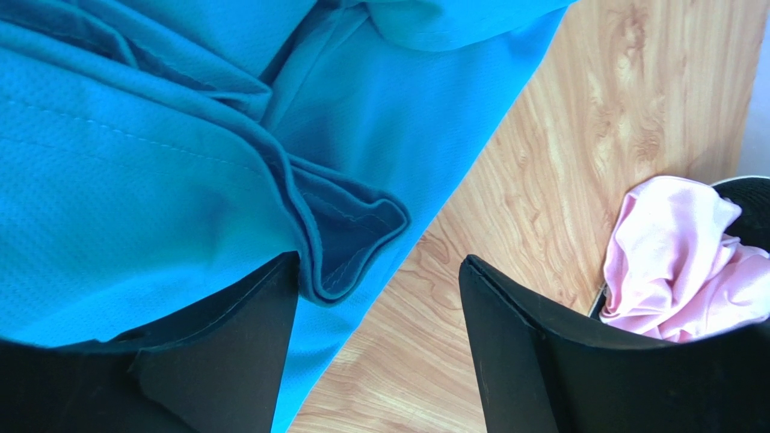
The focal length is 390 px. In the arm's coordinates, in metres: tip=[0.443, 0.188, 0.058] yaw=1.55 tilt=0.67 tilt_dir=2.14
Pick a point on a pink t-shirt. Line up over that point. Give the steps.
Pink t-shirt: at (668, 244)
Going straight down, the gripper lands at: (351, 234)
Gap right in the image: about 0.330 m
Gap up in the image: about -0.125 m
Image right, in the arm's axes = (cos(yaw), sin(yaw)) = (cos(1.55), sin(1.55)) = (0.021, 1.000)
Image up, in the arm's axes = (-sin(yaw), cos(yaw)) = (-1.000, 0.021)
Move = gap right * image right + gap up * image up = 0.330 * (0.021, 1.000) + (-0.125) * (-1.000, 0.021) = (0.132, 0.327) m
New position = tip + move = (0.443, 0.188) + (0.132, 0.327) = (0.575, 0.515) m
Length of the move = sqrt(0.132^2 + 0.327^2) = 0.353 m
Lined up before the move (within 0.02 m)? 0.353 >= 0.02, so no
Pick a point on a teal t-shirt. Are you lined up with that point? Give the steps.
Teal t-shirt: at (136, 154)
Going straight down, the gripper lands at: (351, 234)
Gap right in the image: about -0.067 m
Gap up in the image: about 0.048 m
Image right, in the arm's axes = (cos(yaw), sin(yaw)) = (cos(1.55), sin(1.55)) = (0.021, 1.000)
Image up, in the arm's axes = (-sin(yaw), cos(yaw)) = (-1.000, 0.021)
Move = gap right * image right + gap up * image up = -0.067 * (0.021, 1.000) + 0.048 * (-1.000, 0.021) = (-0.049, -0.066) m
New position = tip + move = (0.443, 0.188) + (-0.049, -0.066) = (0.394, 0.122) m
Length of the move = sqrt((-0.049)^2 + (-0.066)^2) = 0.082 m
Lined up (within 0.02 m)? 0.082 >= 0.02, so no
